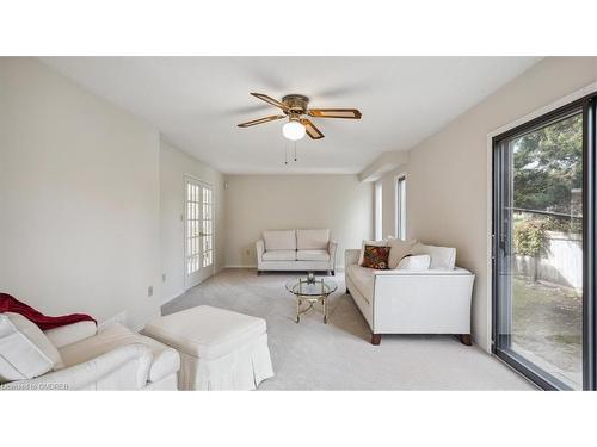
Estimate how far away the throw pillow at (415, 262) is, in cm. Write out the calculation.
Opposite edges: (398, 264), (430, 264)
Real span ≈ 31.8 cm
Apparent span = 430 - 398 = 32 px
Focal length ≈ 270 px
Distance from the camera = focal length × real span / apparent span = 270 × 31.8 / 32 = 268.3 cm
